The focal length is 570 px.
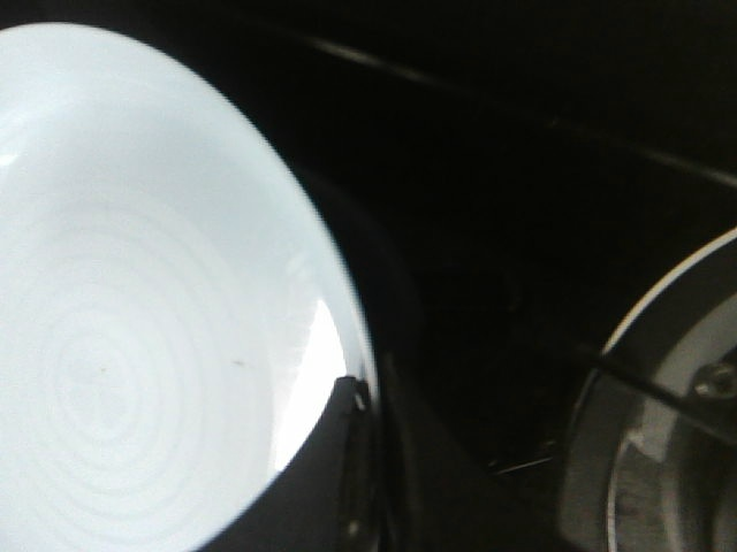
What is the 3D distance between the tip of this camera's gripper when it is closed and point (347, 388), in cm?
1.6

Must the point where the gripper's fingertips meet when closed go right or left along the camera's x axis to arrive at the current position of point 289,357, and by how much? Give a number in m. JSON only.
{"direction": "left", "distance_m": 0.020}

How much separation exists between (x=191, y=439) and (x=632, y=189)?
14.1cm

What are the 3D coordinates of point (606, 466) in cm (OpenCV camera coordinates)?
(6.5, 5.5, 15.5)

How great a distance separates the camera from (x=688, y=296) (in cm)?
15.3

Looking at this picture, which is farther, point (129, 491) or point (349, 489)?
point (129, 491)

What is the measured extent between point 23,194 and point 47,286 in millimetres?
24

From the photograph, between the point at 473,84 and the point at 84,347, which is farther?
the point at 473,84

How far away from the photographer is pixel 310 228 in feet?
0.398

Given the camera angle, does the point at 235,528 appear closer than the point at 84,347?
Yes

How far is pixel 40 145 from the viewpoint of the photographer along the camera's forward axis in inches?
5.61

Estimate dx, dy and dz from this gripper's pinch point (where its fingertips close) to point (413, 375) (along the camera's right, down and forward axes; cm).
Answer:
(1.2, 0.3, 6.0)

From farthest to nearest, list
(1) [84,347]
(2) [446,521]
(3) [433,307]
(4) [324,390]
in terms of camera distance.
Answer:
(3) [433,307]
(1) [84,347]
(4) [324,390]
(2) [446,521]

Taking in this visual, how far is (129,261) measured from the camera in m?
0.138

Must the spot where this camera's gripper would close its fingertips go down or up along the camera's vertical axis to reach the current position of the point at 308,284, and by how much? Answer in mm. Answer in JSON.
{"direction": "up", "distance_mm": 27}

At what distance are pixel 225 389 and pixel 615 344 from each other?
0.104 m

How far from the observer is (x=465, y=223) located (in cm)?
17.7

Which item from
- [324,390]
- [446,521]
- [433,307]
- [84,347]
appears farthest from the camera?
[433,307]

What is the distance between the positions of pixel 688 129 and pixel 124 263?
0.162m

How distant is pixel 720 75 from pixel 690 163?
0.028 metres

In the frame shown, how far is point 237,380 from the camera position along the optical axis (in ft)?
0.432

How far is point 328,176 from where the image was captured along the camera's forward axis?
0.185 m

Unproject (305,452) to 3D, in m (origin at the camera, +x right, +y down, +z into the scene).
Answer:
(-0.009, 0.028, 0.083)

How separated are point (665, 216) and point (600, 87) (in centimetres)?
4.3

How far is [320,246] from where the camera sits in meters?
0.121

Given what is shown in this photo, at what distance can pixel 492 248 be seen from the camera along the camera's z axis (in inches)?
6.91

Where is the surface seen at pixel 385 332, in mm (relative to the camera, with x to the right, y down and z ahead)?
(6, 22, 180)
